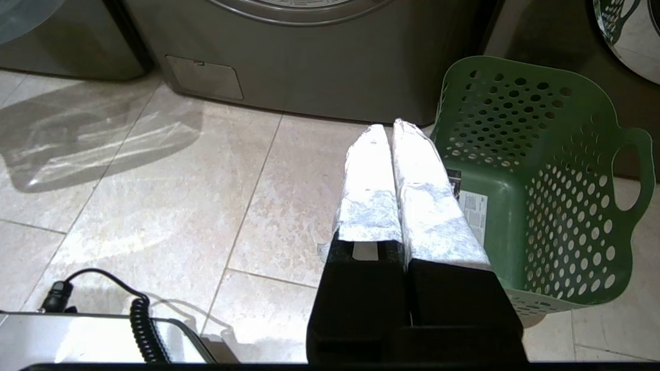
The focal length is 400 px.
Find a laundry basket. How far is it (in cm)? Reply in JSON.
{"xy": [533, 175], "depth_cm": 83.8}
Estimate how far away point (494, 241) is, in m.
0.840
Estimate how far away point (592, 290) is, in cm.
55.2
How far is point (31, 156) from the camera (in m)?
0.898
